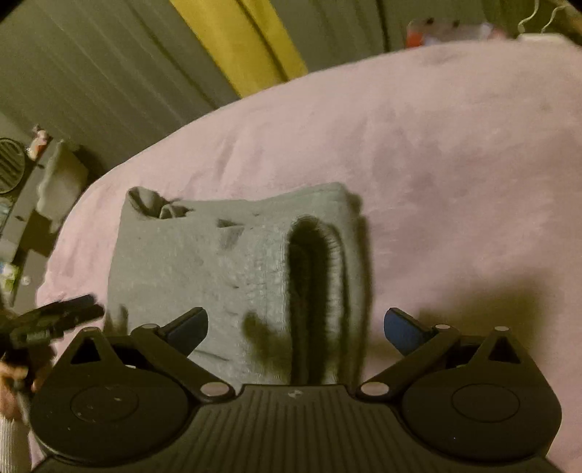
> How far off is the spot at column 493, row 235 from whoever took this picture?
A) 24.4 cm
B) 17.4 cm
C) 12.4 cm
B)
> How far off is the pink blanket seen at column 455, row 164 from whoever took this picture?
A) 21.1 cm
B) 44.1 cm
A)
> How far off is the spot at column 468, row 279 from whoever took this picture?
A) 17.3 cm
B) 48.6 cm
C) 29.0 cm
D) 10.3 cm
A)
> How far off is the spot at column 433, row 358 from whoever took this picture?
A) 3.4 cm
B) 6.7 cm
B)
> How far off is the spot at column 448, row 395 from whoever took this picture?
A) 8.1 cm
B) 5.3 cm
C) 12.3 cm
B)
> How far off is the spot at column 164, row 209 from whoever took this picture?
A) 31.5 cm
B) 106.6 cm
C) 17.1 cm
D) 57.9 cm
A)
